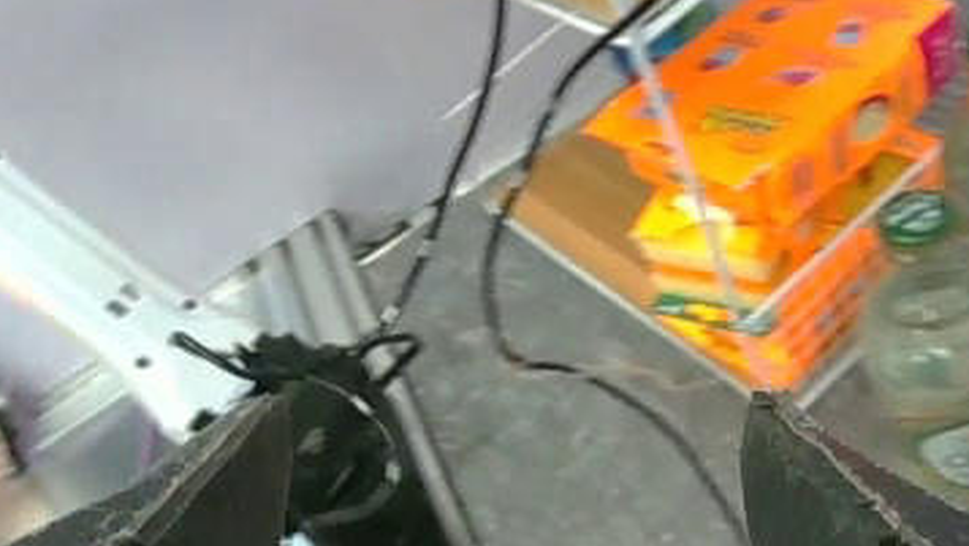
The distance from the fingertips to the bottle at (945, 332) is 293mm.
